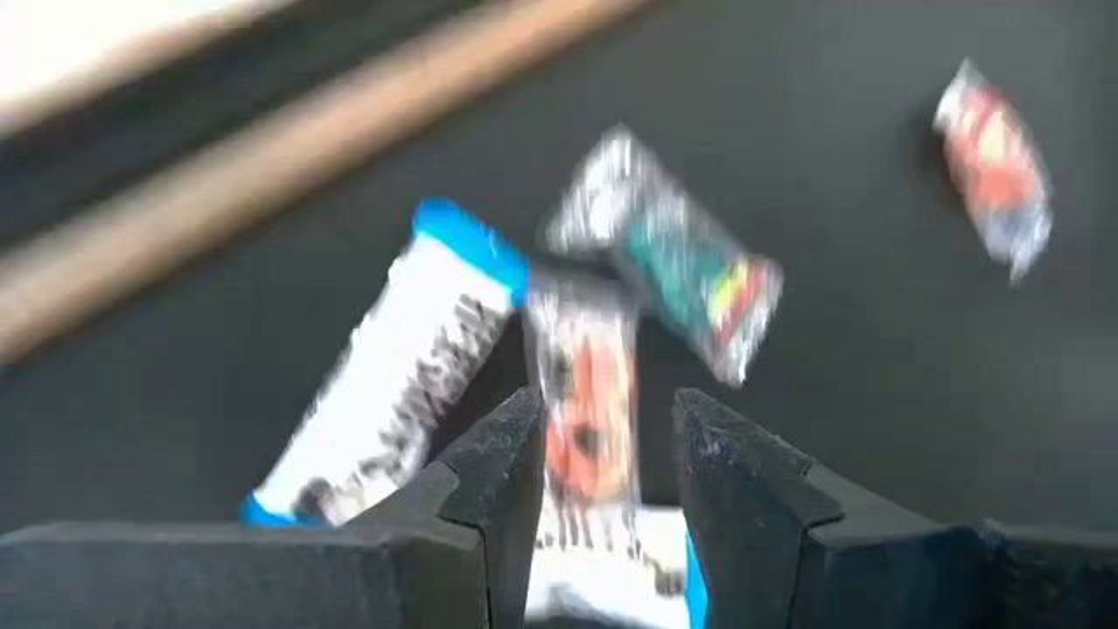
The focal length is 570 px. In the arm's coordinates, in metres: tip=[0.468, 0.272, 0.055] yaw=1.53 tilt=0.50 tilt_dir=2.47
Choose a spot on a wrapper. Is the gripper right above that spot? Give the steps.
Wrapper: pixel (631, 215)
Spot straight below the gripper: (536, 393)
Gap right in the image ≈ 0.025 m
Gap up in the image ≈ 0.051 m
Image right, in the arm's axes = (cos(yaw), sin(yaw)) = (cos(1.53), sin(1.53)) = (0.041, 0.999)
Image up, in the arm's axes = (-sin(yaw), cos(yaw)) = (-0.999, 0.041)
Move = gap right × image right + gap up × image up = 0.025 × (0.041, 0.999) + 0.051 × (-0.999, 0.041) = (-0.050, 0.027) m
Target = tip + move = (0.468, 0.272) + (-0.050, 0.027) = (0.418, 0.299) m
Distance to move = √((-0.050)² + 0.027²) = 0.057 m
Lined up (within 0.02 m)? 0.057 ≥ 0.02, so no
